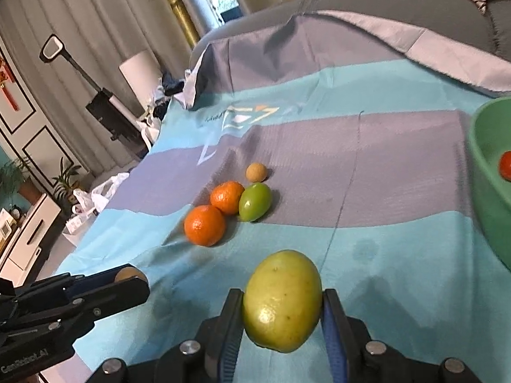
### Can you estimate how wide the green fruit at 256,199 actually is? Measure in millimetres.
Just about 34 millimetres.

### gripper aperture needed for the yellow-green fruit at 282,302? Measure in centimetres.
Approximately 3.3 centimetres.

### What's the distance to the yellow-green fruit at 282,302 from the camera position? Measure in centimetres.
Looks like 10.0 centimetres.

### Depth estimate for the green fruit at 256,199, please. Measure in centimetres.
It's 27.5 centimetres away.

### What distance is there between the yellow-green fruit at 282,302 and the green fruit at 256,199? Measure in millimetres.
About 187 millimetres.

